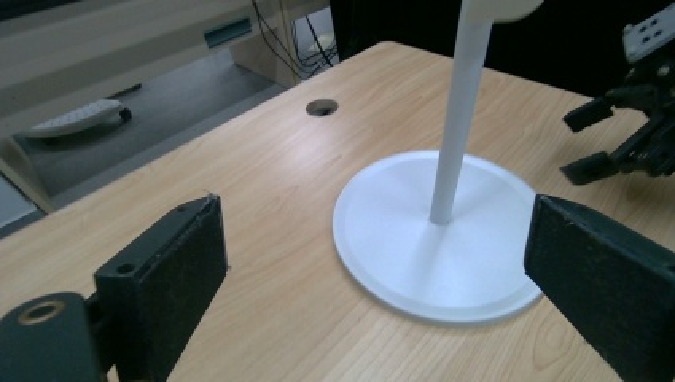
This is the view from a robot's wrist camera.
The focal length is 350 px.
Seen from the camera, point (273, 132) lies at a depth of 47.9 cm.
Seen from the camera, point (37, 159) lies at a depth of 151.7 cm.
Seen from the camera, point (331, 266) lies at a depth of 32.1 cm.
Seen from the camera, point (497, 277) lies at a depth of 28.9 cm.
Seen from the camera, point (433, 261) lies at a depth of 30.5 cm.
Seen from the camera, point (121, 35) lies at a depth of 115.4 cm.
